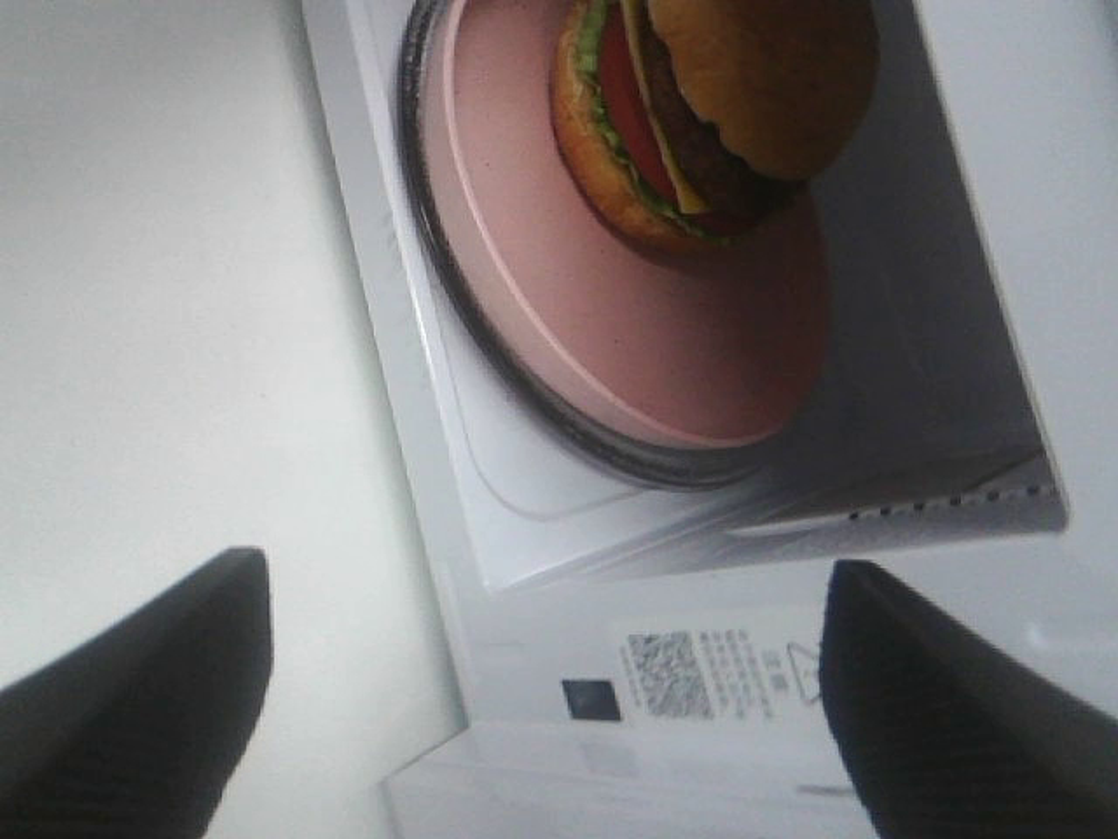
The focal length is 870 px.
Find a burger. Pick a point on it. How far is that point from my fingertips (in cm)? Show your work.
Where the fingertips would meet: at (560, 614), depth ~ 12.0 cm
Burger: at (701, 109), depth ~ 31.0 cm
Forward = object depth - fingertip depth = 31.0 - 12.0 = 19.0 cm
Right of the fingertips ~ 5.0 cm
Down from the fingertips ~ -13.0 cm
Straight-line distance = sqrt(forward**2 + right**2 + down**2) = sqrt(19.0**2 + 5.0**2 + (-13.0)**2) = 23.6 cm
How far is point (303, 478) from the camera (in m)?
0.286
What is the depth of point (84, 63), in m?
0.284
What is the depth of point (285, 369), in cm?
29.5
